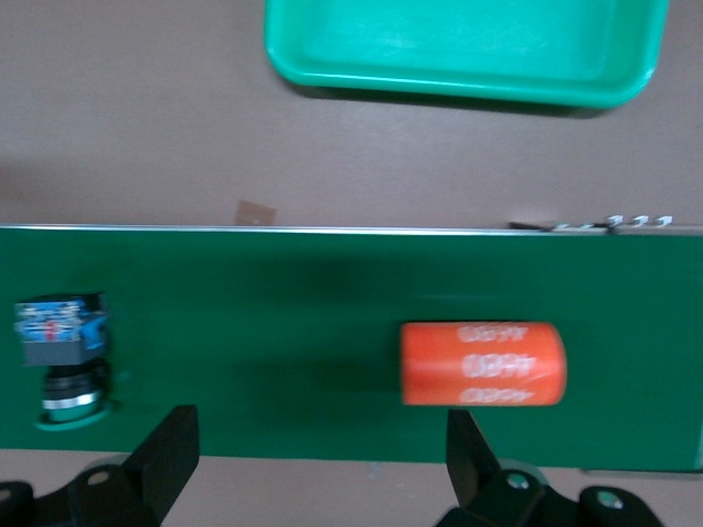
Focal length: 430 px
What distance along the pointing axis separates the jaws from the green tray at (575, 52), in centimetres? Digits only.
14.9
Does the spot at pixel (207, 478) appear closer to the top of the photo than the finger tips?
no
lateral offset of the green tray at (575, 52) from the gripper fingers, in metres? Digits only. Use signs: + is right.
+0.165
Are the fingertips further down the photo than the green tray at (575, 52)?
yes
